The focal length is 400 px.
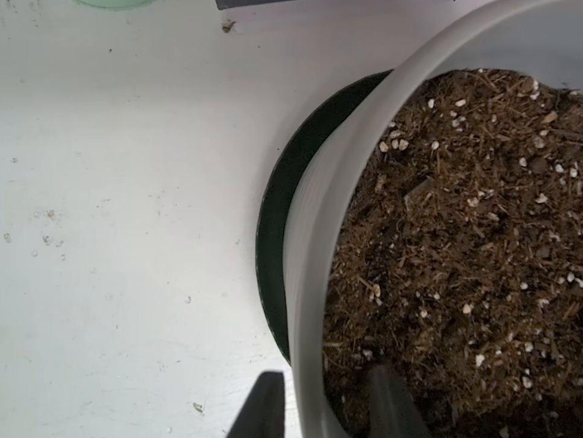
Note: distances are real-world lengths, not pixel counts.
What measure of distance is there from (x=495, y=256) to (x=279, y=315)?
0.138 metres

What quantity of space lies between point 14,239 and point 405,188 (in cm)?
23.9

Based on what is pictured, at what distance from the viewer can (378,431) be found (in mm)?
88

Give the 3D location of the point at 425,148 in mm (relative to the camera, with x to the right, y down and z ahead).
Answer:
(63, -31, 178)

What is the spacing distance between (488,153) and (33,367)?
0.289 metres

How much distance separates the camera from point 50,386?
0.912 ft

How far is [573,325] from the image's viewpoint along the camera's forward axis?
18.7 cm

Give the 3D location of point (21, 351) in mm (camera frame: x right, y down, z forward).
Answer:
(-161, 72, 275)

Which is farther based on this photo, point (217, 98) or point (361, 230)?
point (217, 98)

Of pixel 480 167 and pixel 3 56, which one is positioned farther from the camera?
pixel 3 56

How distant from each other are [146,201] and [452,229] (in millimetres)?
190

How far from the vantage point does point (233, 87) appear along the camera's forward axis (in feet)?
0.879

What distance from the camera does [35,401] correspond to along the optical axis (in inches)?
10.95

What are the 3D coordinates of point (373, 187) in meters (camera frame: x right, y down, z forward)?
(0.038, -0.014, 0.178)

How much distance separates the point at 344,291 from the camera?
18.1cm

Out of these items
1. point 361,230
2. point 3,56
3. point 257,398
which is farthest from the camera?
point 3,56

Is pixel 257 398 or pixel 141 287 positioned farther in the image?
pixel 141 287

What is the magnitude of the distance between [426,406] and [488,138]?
0.384 ft

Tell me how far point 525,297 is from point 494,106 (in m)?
0.086

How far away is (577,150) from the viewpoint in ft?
0.587

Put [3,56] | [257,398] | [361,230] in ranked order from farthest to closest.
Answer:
[3,56], [361,230], [257,398]

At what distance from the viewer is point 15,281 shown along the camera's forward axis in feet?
0.889

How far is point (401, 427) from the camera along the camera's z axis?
0.080 metres
